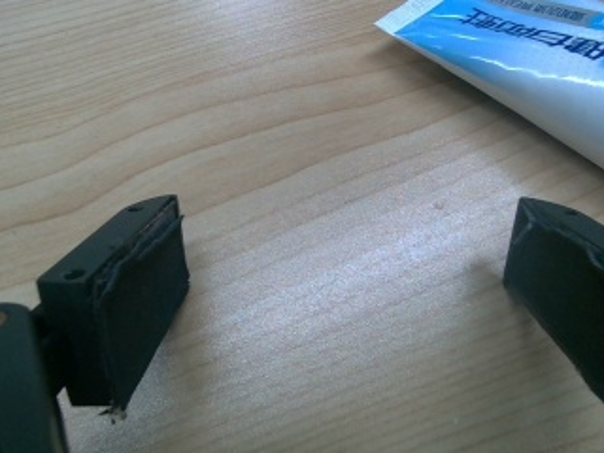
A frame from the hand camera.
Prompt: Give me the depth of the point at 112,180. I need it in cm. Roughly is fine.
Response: Looks like 12 cm.

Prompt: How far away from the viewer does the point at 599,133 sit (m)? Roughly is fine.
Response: Around 0.10 m.

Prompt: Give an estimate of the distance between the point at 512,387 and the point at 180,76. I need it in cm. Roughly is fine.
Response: About 13 cm apart.

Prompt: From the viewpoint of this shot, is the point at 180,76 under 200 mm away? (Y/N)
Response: Y

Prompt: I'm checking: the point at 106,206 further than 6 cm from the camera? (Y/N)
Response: Y

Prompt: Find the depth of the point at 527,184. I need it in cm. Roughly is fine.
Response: Looks like 11 cm.

